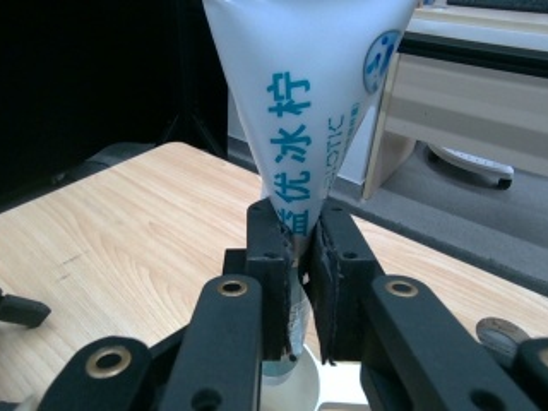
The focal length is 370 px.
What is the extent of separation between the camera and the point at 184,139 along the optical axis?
157.5 centimetres

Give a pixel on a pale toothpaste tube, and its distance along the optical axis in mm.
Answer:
[310, 112], 66 mm

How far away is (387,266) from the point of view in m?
0.421

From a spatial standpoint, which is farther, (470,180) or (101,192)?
(470,180)

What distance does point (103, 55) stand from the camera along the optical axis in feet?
3.764

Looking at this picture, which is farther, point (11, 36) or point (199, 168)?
point (11, 36)

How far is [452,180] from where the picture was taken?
183.9cm

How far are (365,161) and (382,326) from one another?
5.258 feet

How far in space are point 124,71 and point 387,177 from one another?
4.137ft

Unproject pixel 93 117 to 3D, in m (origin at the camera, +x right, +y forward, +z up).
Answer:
(-0.589, 1.188, 0.288)

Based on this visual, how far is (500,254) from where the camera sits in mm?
1416

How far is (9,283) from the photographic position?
0.372m

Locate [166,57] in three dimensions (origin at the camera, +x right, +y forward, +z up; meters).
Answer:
(-0.399, 1.369, 0.552)

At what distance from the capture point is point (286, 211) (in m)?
0.086

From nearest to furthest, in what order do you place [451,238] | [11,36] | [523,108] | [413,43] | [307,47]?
[307,47] → [11,36] → [413,43] → [523,108] → [451,238]

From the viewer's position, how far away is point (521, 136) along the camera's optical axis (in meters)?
1.209

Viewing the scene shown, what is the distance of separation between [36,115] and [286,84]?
3.972 feet

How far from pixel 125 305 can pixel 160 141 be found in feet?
3.964
